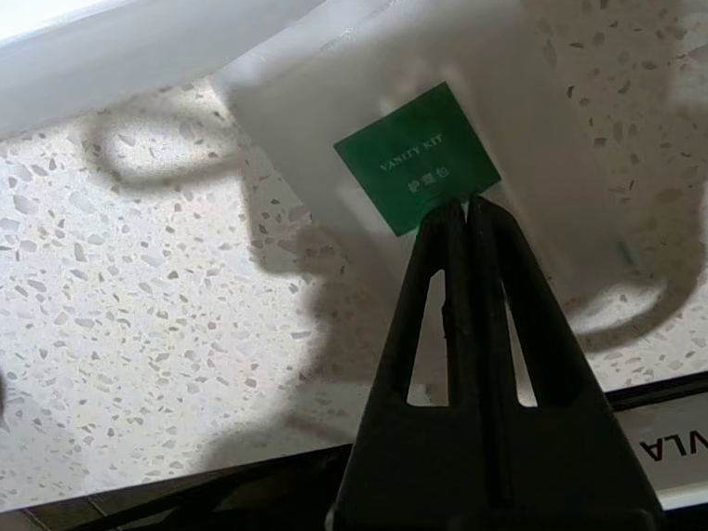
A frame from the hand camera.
* **farthest of the speckled counter at pixel (53, 280) and the whitish sachet at pixel (424, 47):** the speckled counter
* **depth at pixel (100, 228):** 16.2 cm
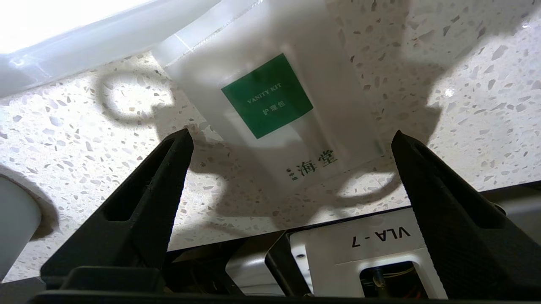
* **farthest of pixel (334, 278) and the sink at pixel (85, 38):** pixel (334, 278)
* **depth at the counter at pixel (465, 105):** 12.5 cm
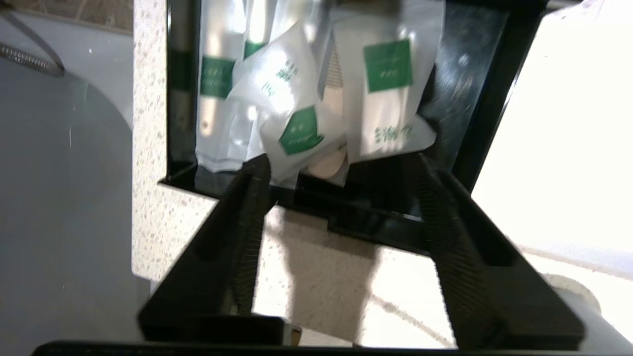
* **farthest of pixel (73, 42) and the sachets at pixel (296, 98):** pixel (73, 42)
* **depth at pixel (572, 103):** 20.8 cm
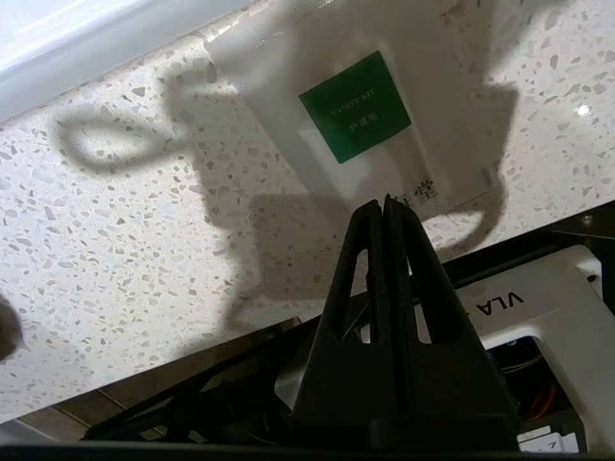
* **farthest of pixel (443, 118) and pixel (211, 311):** pixel (211, 311)
* **depth at pixel (58, 201):** 16.1 cm
